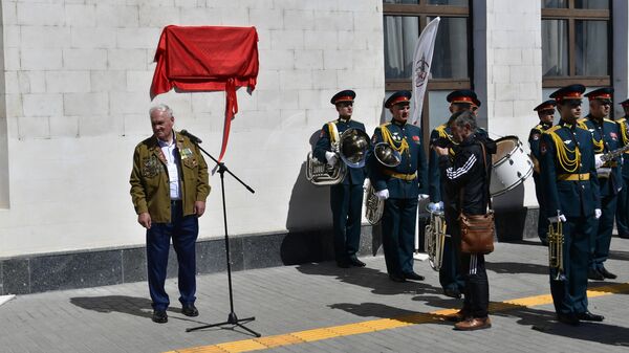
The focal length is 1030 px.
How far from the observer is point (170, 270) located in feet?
38.2

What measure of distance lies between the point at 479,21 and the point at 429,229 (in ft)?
15.5

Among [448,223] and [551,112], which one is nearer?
[448,223]

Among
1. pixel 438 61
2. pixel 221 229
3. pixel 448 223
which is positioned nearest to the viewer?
pixel 448 223

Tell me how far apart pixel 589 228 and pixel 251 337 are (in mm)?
3153

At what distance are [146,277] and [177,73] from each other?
91.1 inches

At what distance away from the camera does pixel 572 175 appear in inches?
361

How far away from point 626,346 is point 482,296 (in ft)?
4.10

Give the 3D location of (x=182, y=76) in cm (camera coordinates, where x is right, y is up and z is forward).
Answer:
(-149, 113, 1167)

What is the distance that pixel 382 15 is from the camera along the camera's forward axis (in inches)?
516

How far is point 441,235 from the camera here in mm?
10359

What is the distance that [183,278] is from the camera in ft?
32.0

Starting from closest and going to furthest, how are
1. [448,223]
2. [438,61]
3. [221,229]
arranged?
[448,223], [221,229], [438,61]

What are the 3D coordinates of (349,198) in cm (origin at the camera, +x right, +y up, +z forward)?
(42, -26, 1237)

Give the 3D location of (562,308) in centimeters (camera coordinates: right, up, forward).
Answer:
(218, -116, 904)

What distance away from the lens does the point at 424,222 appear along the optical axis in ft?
43.6

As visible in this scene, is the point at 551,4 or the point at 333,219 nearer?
the point at 333,219

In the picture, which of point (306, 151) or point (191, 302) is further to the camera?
point (306, 151)

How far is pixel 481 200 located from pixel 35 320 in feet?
14.1

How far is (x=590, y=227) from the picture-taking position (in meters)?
9.16

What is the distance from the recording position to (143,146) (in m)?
9.52

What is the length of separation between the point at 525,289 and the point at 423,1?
484cm

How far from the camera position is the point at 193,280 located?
9.78 m
